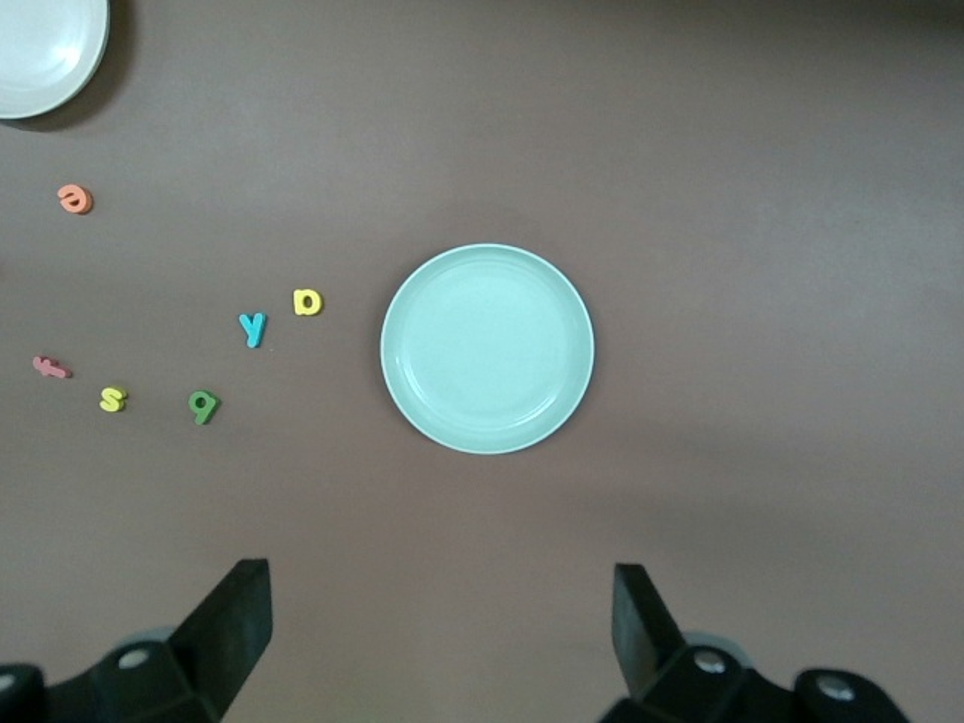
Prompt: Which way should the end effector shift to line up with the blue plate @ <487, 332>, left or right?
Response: The blue plate @ <487, 332>? right.

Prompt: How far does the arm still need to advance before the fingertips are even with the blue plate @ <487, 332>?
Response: Estimated 15.9 in.

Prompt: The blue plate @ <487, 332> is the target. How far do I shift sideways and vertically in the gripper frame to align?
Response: It's 0.6 in to the right and 1.7 in up.

